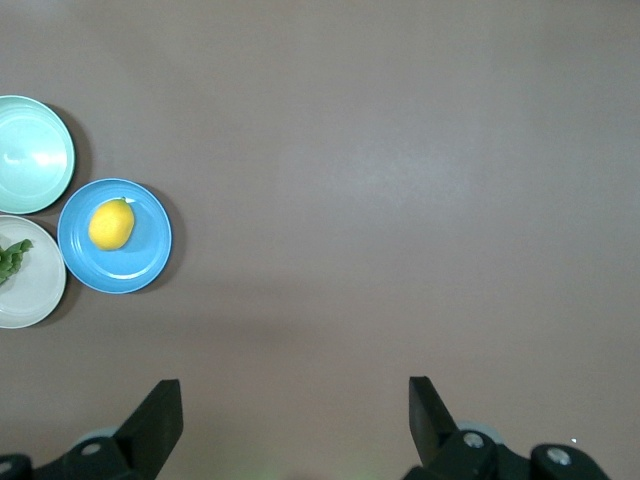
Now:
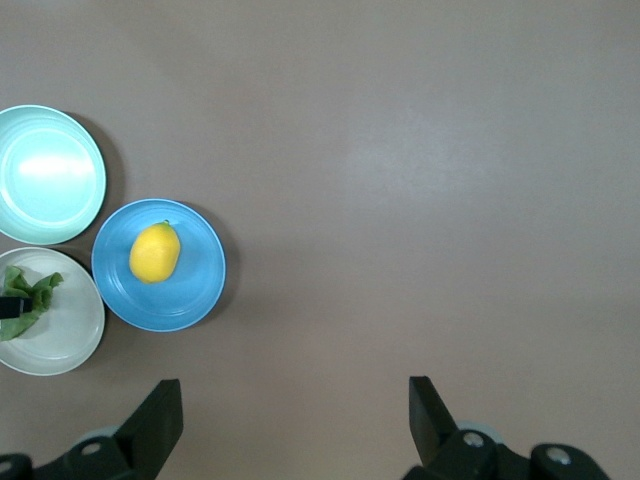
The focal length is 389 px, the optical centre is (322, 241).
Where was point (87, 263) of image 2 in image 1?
[54, 231]
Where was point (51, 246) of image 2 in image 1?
[23, 215]
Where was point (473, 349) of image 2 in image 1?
[384, 323]
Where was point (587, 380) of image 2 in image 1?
[483, 355]
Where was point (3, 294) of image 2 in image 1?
out of view
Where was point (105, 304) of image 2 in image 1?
[67, 268]
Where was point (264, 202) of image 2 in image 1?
[208, 187]
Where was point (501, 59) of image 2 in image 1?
[411, 77]
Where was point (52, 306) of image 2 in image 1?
[21, 268]
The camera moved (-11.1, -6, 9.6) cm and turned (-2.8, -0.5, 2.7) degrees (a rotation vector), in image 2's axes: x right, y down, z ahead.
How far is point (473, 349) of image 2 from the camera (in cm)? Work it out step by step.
Same point in image 1: (384, 323)
Lens distortion: small
Without the rotation = (384, 323) rotated by (2.8, 0.5, -2.7) degrees = (390, 300)
Shift in x = 390 - 473 = -83 px
Pixels from centre = 390 - 322 = 68 px
Depth = (focal length * move right - pixels from centre * move ahead) / shift = (389 * (-11.1) - 68 * 9.6) / (-83) = (-4317.9 - 652.8) / (-83) = -4970.7 / (-83) = 59.9 cm
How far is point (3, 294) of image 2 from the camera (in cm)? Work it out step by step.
Same point in image 1: out of view, so can't triangulate
Estimated depth ≈ 57.2 cm
